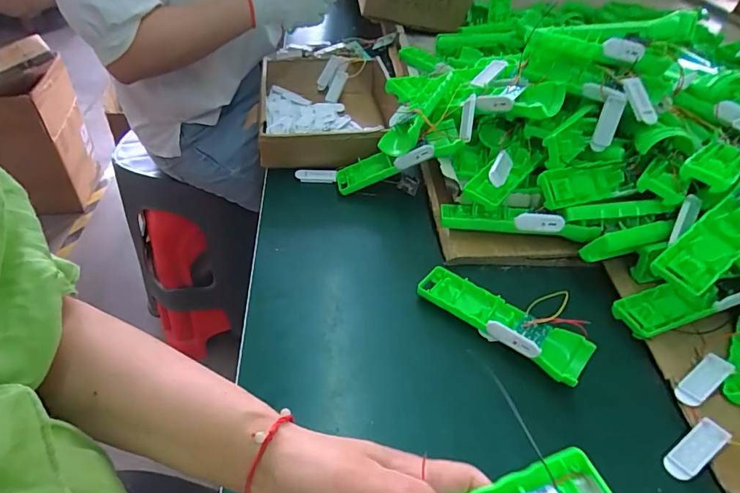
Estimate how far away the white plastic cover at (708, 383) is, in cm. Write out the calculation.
Edges: (681, 403), (725, 359)
Physical size ≈ 5.6 cm
Size in the image = √((725 - 681)² + (403 - 359)²) = 62 px
Focal length ≈ 440 px
Depth = focal length × physical size / size in the image = 440 × 5.6 / 62 = 39.7 cm
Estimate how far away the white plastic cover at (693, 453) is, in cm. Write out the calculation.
Edges: (720, 426), (671, 476)
Physical size ≈ 5.8 cm
Size in the image = √((720 - 671)² + (476 - 426)²) = 70 px
Depth = focal length × physical size / size in the image = 440 × 5.8 / 70 = 36.5 cm
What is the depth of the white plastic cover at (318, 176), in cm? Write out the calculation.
Edges: (294, 176), (336, 177)
Physical size ≈ 5.8 cm
Size in the image = √((336 - 294)² + (177 - 176)²) = 42 px
Depth = focal length × physical size / size in the image = 440 × 5.8 / 42 = 60.8 cm
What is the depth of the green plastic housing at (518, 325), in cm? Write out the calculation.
Edges: (422, 279), (585, 367)
Physical size ≈ 18.5 cm
Size in the image = √((585 - 422)² + (367 - 279)²) = 185 px
Depth = focal length × physical size / size in the image = 440 × 18.5 / 185 = 44.0 cm
